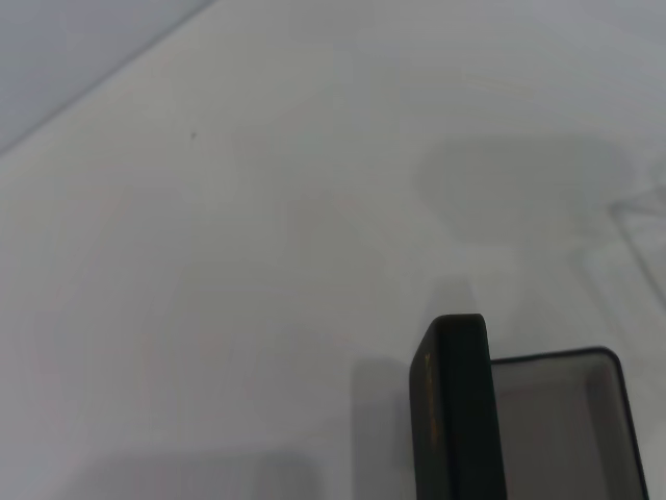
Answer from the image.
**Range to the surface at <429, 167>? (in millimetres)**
342 mm.

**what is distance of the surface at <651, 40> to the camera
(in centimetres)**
36.7 cm.

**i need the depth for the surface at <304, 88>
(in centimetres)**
37.4 cm.

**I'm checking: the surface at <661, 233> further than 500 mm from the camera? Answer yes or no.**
No.

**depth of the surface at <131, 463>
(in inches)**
11.3 in.

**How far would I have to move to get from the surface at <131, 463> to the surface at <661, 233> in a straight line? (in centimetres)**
27.4 cm.

